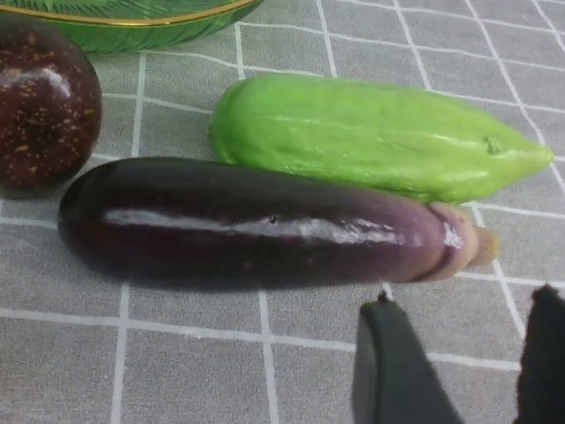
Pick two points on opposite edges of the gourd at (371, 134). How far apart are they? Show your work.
Real size ≈ 13.2 cm
Endpoints: (217, 105), (543, 168)
Size in pixels = √((543 - 217)² + (168 - 105)²) = 332 px
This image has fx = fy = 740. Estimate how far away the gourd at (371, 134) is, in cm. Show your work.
Depth = focal length · real size / size in pixels = 740 · 13.2 / 332 = 29.4 cm
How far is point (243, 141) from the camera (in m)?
0.274
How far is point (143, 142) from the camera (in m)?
0.309
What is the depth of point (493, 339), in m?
0.264
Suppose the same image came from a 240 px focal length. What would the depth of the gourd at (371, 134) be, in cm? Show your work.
Depth = focal length · real size / size in pixels = 240 · 13.2 / 332 = 9.5 cm
